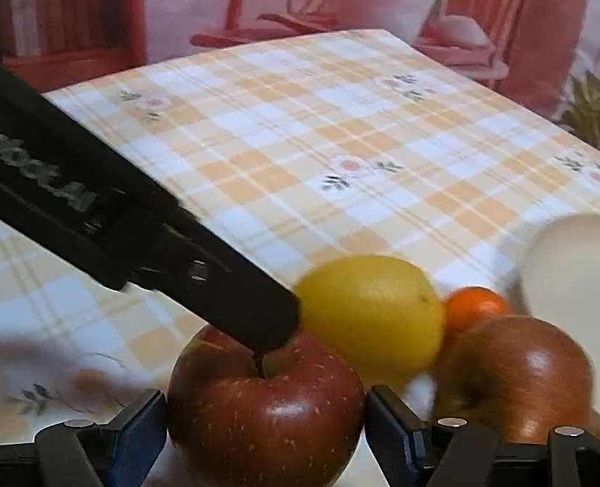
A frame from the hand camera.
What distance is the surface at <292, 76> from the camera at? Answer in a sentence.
The depth of the surface at <292, 76> is 19.0 inches.

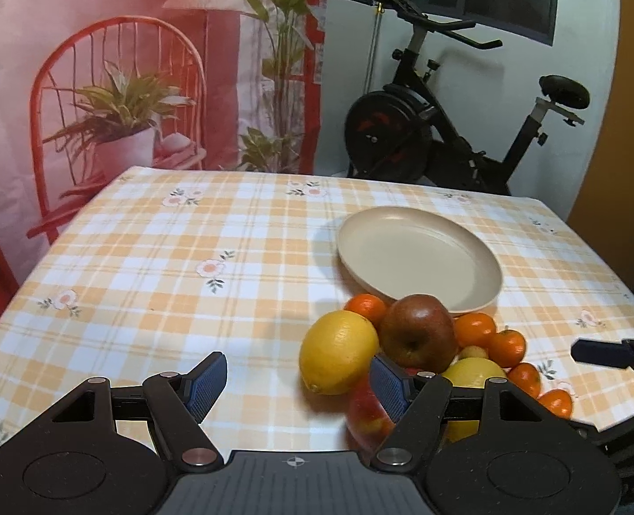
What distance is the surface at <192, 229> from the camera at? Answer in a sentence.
The depth of the surface at <192, 229> is 15.7 inches.

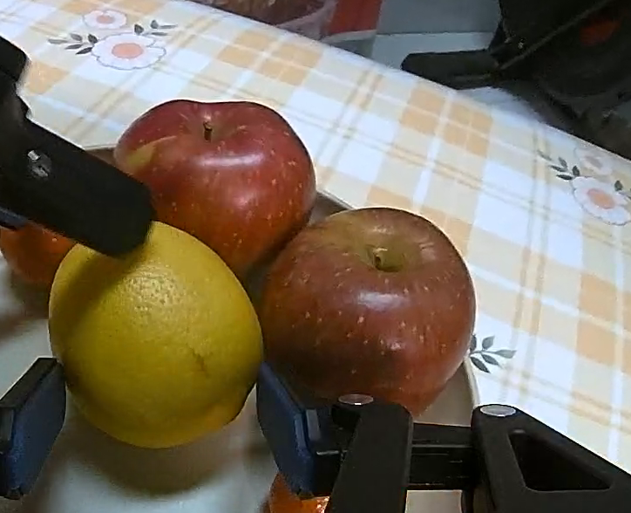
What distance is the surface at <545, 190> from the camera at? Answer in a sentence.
The depth of the surface at <545, 190> is 12.5 inches.

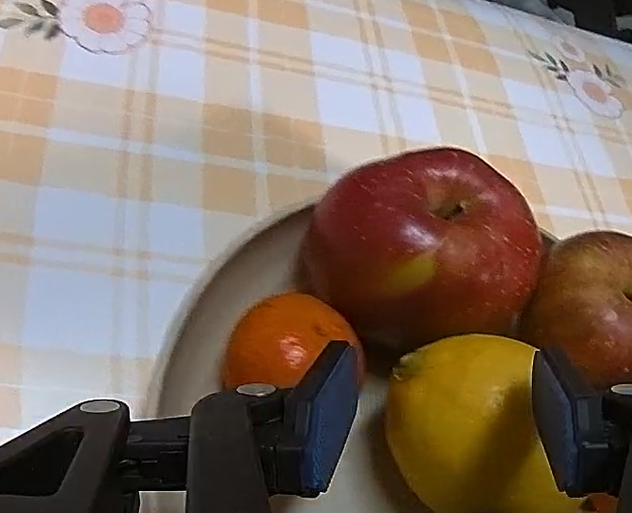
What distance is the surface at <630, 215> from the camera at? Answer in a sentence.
The depth of the surface at <630, 215> is 12.8 inches.

